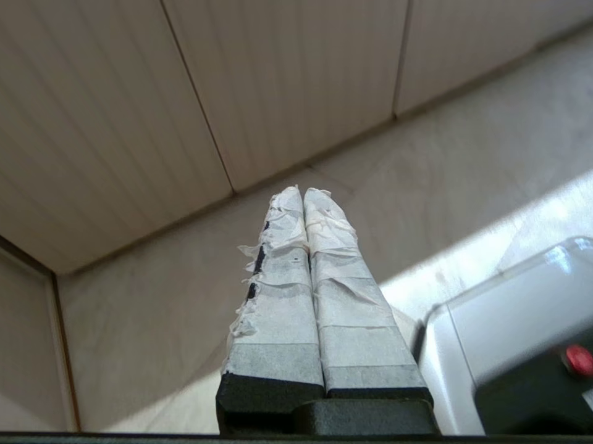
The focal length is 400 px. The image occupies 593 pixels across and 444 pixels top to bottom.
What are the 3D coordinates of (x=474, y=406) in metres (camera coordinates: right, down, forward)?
(0.201, 0.211, 0.466)

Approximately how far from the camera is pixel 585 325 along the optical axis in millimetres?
496

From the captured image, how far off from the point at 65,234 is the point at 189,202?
0.834 ft

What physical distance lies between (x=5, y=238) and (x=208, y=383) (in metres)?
0.484

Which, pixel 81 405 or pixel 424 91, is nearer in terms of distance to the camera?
pixel 81 405

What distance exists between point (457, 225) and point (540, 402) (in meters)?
0.471

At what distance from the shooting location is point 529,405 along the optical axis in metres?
0.462

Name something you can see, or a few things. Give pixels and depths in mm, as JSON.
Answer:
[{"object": "small red button", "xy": [580, 360], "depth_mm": 471}, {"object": "cabinet", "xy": [77, 111], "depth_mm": 581}, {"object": "pale tiled floor", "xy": [169, 320], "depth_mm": 819}]

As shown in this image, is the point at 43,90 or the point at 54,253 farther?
the point at 54,253

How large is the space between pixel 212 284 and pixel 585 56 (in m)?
1.126

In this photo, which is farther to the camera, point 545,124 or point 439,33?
point 545,124

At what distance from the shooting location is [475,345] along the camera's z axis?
1.637 feet

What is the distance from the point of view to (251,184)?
0.930m

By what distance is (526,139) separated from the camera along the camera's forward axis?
98.3 cm

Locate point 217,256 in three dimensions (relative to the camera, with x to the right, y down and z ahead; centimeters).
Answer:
(-17.9, 7.8, 89.2)

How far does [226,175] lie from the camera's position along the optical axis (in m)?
0.855

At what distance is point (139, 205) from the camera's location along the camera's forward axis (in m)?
0.798

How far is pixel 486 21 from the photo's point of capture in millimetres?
889
